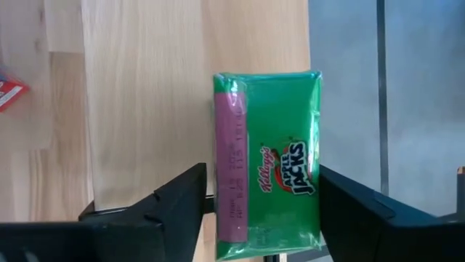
Would translating the red box at pixel (13,87) in the image's +x direction increase its horizontal distance from the gripper? No
Which vertical direction in image space increases the gripper's clearance from the green printed cardboard cereal box at pixel (267,104)? Down
When the red box at pixel (13,87) is the comparison point, does the green printed cardboard cereal box at pixel (267,104) sit farther from the camera or closer to it? Closer
The green printed cardboard cereal box at pixel (267,104) stays where it is. Does the red box at pixel (13,87) need to be moved left or right to reach it? Right
